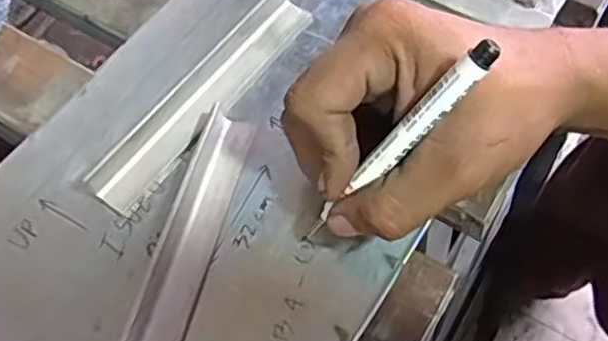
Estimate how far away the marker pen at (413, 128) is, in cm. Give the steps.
Edges: (495, 43), (304, 240)
True size parallel to the image plane: about 11.5 cm
Size in the image = sqrt((495 - 304)^2 + (240 - 43)^2) = 274 px
Focal length: about 680 px
Depth = focal length * true size / size in the image = 680 * 11.5 / 274 = 28.5 cm
